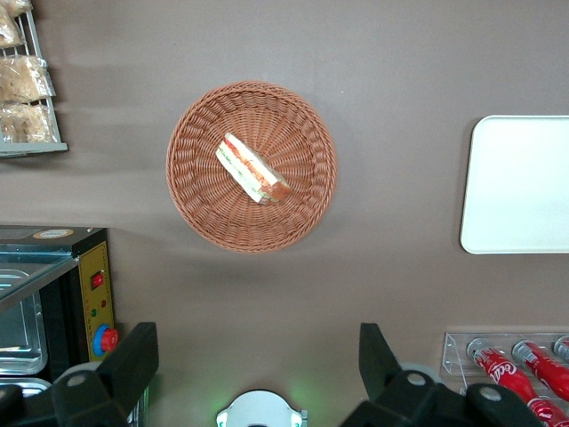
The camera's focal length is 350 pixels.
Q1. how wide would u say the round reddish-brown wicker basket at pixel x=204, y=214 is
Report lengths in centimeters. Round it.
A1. 29 centimeters

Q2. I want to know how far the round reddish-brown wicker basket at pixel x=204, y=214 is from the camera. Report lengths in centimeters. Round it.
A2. 64 centimeters

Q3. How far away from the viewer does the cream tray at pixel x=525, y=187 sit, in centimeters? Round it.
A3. 66 centimeters

